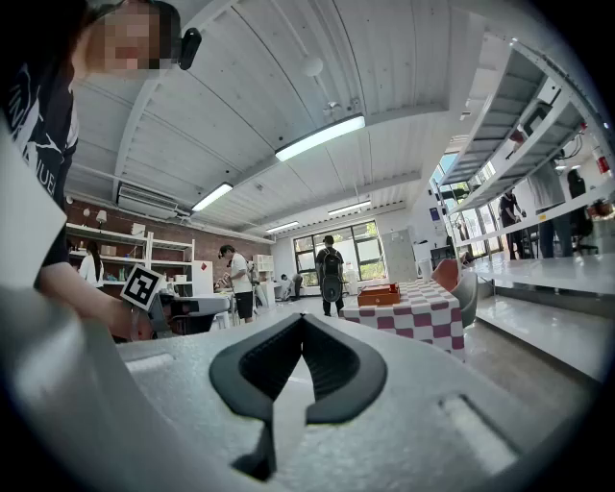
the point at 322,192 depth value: 3.51 metres
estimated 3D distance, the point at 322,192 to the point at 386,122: 2.20 metres
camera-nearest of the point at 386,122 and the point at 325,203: the point at 386,122
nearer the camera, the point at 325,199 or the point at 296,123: the point at 296,123
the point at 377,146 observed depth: 2.11 metres
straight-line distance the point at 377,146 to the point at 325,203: 1.89 metres
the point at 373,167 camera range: 2.68 metres
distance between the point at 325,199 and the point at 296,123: 2.26 metres
